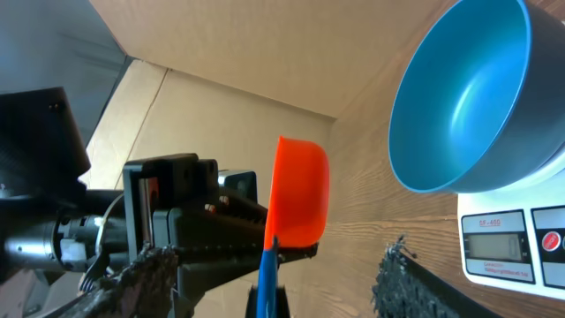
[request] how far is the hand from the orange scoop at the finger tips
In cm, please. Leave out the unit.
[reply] 3.1
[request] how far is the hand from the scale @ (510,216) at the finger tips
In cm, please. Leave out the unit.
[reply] 24.6
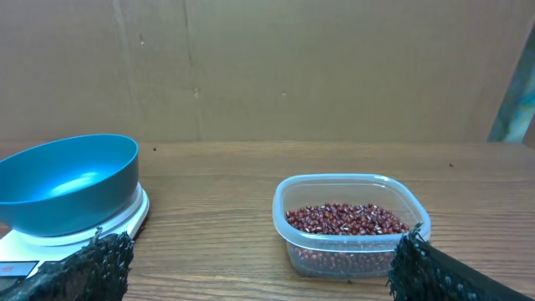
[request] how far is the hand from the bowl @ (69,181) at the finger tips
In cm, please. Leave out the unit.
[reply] 41.2
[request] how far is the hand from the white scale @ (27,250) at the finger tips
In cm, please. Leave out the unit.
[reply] 35.7
